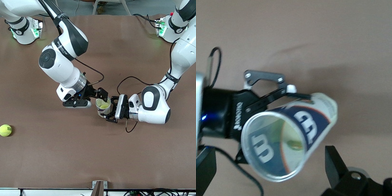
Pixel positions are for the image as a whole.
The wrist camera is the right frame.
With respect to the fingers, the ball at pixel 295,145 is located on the right.
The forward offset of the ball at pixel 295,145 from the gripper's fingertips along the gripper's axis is 7cm.
